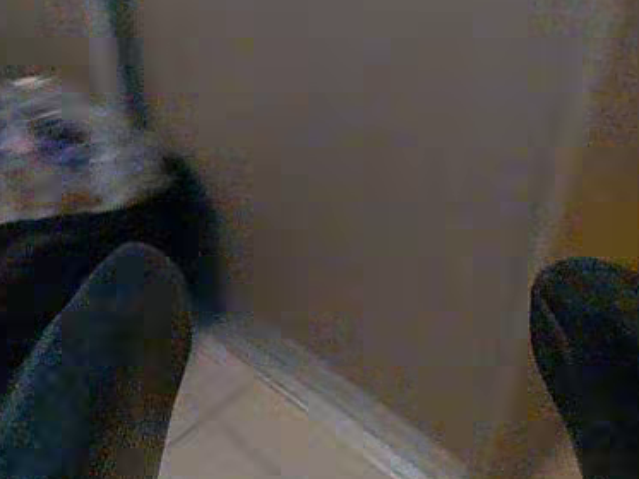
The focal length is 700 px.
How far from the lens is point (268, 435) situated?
926 millimetres

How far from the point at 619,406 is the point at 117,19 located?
3.071ft

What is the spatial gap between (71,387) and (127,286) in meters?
0.021

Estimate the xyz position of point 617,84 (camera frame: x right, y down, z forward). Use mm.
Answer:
(225, -117, 526)

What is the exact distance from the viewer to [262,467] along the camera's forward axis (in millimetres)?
894

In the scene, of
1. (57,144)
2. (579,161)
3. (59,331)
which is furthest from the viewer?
(57,144)

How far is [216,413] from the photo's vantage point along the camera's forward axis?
0.955 meters

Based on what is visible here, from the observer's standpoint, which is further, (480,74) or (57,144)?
(57,144)

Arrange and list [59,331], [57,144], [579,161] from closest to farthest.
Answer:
[59,331] < [579,161] < [57,144]

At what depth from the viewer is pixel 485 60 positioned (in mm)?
561

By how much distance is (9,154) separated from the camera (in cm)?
89.4

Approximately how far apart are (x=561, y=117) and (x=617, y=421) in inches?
19.54

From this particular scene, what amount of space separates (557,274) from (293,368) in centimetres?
91.4

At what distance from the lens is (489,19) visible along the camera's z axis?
1.778 feet

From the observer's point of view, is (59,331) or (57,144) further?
(57,144)

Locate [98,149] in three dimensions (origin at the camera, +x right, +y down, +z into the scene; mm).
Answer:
(-282, -115, 883)

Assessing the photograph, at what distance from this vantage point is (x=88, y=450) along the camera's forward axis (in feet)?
0.204

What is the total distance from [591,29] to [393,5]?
17.8 centimetres

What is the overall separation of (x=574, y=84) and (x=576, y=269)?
0.464 meters

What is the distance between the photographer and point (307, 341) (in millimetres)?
992

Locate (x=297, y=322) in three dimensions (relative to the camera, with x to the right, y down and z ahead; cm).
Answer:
(-3.1, 11.6, 98.4)

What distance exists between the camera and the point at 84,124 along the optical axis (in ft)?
2.944
